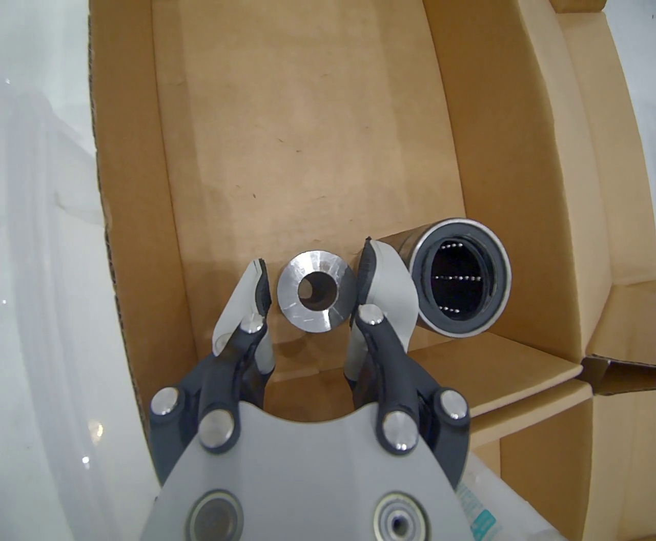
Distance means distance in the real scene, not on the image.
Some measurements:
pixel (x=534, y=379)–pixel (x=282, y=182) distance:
18.2 cm
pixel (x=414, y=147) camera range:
17.5 cm
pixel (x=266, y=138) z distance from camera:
16.0 cm
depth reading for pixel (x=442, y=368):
14.7 cm
